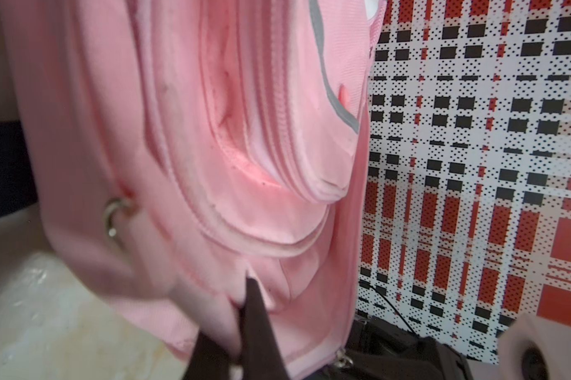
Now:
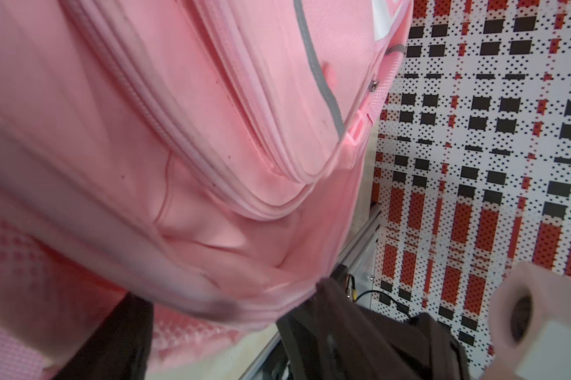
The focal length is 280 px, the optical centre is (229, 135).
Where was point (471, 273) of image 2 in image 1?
[439, 253]
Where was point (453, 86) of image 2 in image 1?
[417, 87]
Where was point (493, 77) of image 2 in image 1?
[452, 78]
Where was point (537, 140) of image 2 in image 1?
[489, 134]
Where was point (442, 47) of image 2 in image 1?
[407, 51]
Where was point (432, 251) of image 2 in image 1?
[404, 237]
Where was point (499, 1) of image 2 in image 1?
[454, 9]
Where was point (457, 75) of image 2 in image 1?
[421, 77]
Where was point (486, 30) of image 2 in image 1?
[444, 36]
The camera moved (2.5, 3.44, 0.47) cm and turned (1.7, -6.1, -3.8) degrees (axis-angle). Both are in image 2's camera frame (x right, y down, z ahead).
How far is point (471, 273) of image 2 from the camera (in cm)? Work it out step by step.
Same point in image 1: (439, 253)
Lens distortion: small, but non-square pixels can throw off triangulation
Depth ≈ 49.6 cm
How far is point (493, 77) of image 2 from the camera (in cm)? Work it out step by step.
Same point in image 1: (452, 78)
Lens distortion: small
Without the rotation = (452, 78) rotated by (-1.7, 6.1, 3.8) degrees = (508, 99)
Shift in y = 99 − 77 = 22 px
Pixels from centre = 99 − 135 = -36 px
Depth = (focal length × move down − pixels from centre × move ahead) ÷ shift = (280 × 3.44 − (-36) × 0.47) ÷ 22 = (963.2 − (-16.92)) ÷ 22 = 980.12 ÷ 22 = 44.6 cm
